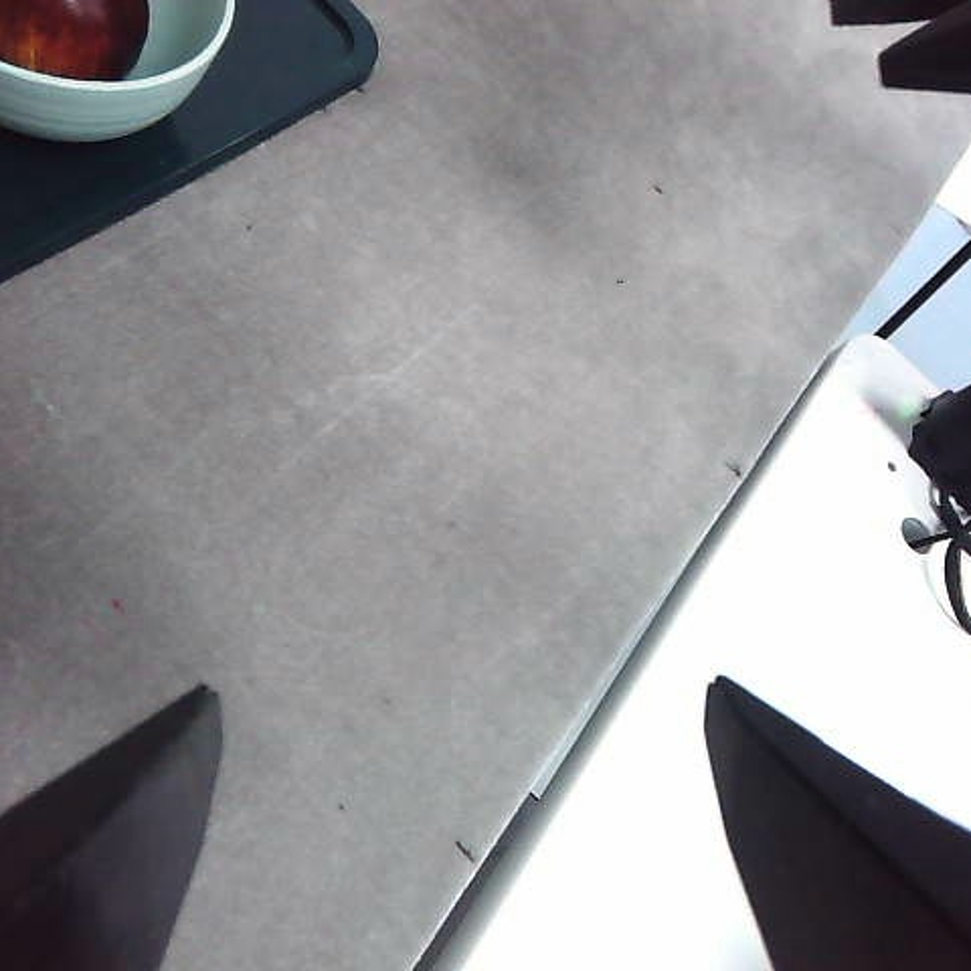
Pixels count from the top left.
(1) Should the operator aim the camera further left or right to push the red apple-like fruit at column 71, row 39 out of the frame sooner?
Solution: right
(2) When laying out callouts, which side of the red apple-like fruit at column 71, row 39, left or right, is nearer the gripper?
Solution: right
